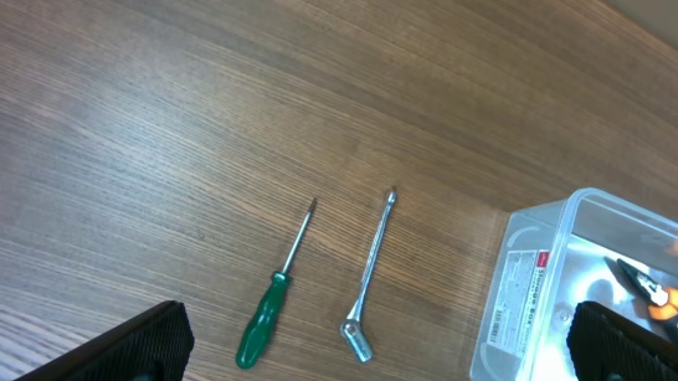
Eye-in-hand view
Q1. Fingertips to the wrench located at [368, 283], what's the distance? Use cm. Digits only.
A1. 25.4

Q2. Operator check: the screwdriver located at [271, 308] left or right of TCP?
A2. left

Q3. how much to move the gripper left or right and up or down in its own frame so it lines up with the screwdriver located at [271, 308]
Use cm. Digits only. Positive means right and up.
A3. (-8.6, -15.5)

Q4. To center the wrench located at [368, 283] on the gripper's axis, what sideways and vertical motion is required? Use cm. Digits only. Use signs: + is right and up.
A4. (-1.2, -15.8)

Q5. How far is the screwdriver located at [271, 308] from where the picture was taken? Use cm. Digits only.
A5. 31.2

